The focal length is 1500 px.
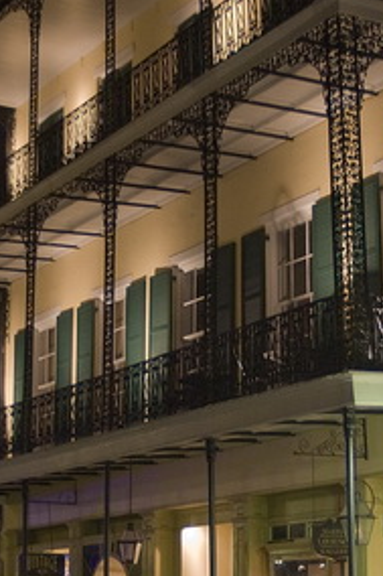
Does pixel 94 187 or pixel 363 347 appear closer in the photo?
pixel 363 347

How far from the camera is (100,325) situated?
1008 inches

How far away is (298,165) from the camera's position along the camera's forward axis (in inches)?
810

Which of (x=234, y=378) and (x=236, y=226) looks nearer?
(x=234, y=378)

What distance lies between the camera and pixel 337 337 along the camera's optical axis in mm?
16457

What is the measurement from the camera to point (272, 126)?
20725mm

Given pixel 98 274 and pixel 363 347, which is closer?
pixel 363 347

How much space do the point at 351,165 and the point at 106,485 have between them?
21.2 feet

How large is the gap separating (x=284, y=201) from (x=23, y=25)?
828cm

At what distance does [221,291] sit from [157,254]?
2.38 m

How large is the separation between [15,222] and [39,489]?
15.7ft

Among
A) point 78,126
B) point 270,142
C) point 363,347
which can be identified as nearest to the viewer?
point 363,347

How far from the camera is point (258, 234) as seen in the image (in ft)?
69.4

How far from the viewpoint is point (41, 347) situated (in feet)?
91.5

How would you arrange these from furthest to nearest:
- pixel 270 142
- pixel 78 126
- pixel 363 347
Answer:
pixel 78 126, pixel 270 142, pixel 363 347

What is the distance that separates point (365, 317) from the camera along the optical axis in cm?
1647

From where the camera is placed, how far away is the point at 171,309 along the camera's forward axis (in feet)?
76.0

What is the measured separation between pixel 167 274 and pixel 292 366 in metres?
6.29

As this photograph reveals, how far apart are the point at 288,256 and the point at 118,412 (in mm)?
3370

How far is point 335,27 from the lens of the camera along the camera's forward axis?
17214 millimetres

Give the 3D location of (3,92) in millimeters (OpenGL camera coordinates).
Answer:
(-3797, 3940, -30280)

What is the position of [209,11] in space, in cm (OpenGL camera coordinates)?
(24, 369, -2001)

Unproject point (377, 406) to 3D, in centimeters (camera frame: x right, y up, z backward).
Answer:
(200, -127, -1608)
